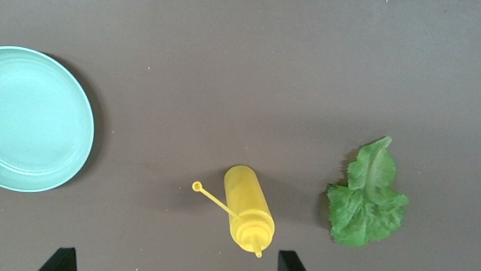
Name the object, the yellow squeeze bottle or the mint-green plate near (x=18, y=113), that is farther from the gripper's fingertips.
The mint-green plate
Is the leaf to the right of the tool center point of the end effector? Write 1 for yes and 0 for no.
1
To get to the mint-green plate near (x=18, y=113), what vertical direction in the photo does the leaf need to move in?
Up
